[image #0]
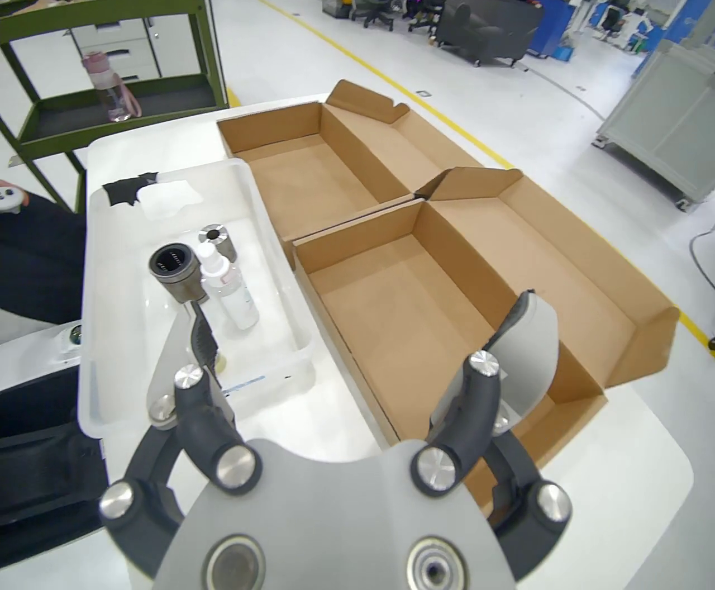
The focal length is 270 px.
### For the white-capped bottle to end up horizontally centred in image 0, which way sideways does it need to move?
right

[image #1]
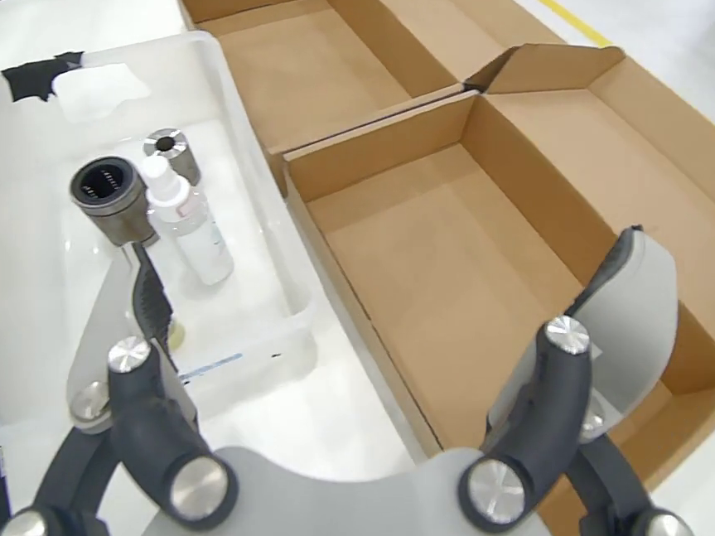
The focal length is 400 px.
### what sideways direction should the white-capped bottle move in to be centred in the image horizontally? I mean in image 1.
right

